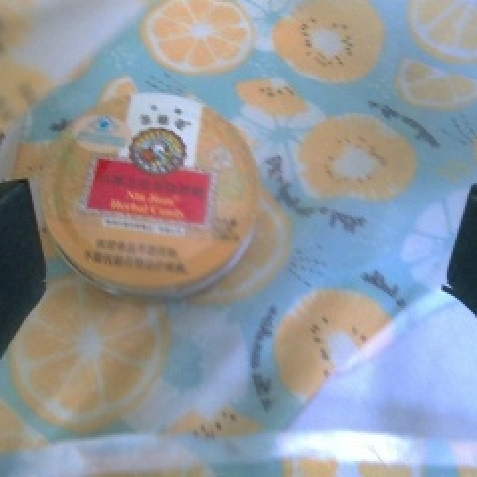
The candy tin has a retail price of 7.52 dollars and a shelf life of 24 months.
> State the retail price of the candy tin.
7.52 dollars
> Distance of the object at x=394, y=150 relative to the round orange tin at x=150, y=205 in inches?
4.0
> How wide should I open the fingers to get around the round orange tin at x=150, y=205 in inches?
2.7
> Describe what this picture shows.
A round orange tin of herbal candy with a red label sits on a pale blue surface printed with fruit slices, between two dark gripper jaws.
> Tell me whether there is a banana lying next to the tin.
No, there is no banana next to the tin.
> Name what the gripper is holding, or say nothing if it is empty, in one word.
Nothing
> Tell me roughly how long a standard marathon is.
A standard marathon is about 42.2 kilometers long.
